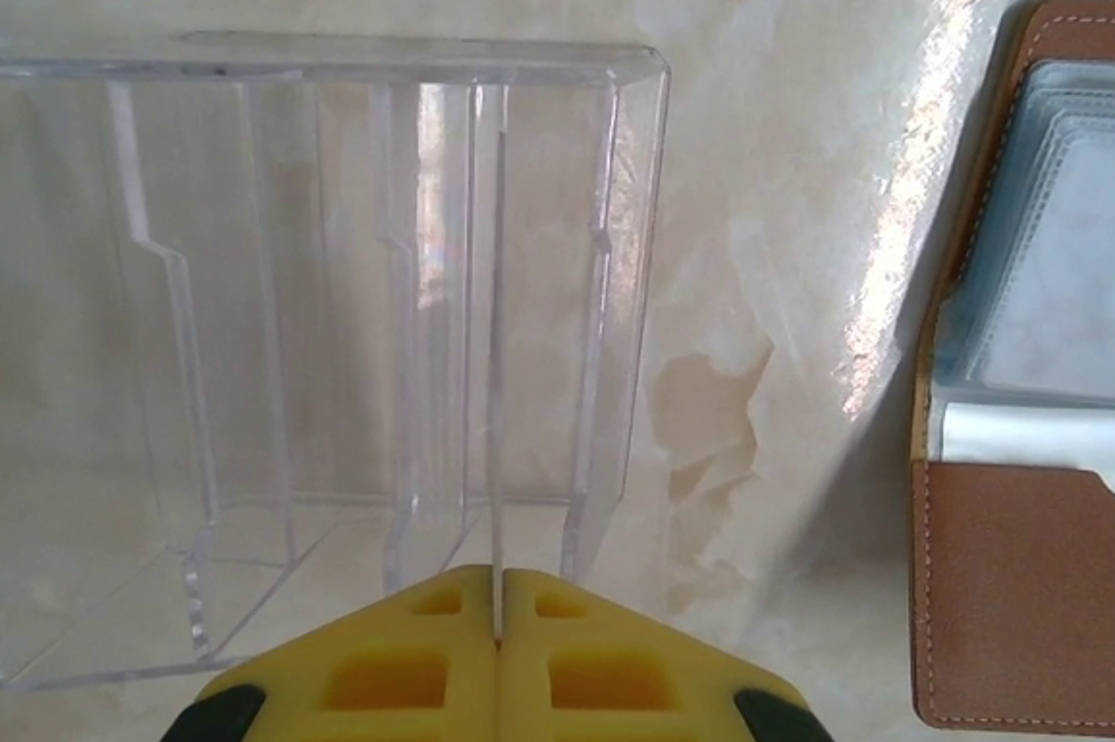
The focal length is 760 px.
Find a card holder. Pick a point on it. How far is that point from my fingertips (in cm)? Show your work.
Where the fingertips would meet: pixel (501, 608), depth ≈ 9.4 cm
Card holder: pixel (1019, 536), depth ≈ 17.0 cm
Ahead = object depth − fingertip depth = 17.0 − 9.4 = 7.6 cm
Right of the fingertips ≈ 11.8 cm
Down from the fingertips ≈ 1.2 cm
Straight-line distance = √(ahead² + right² + down²) = √(7.6² + 11.8² + 1.2²) = 14.1 cm
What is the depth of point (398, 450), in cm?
18.3
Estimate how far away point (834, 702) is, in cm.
21.7
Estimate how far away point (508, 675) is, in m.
0.066
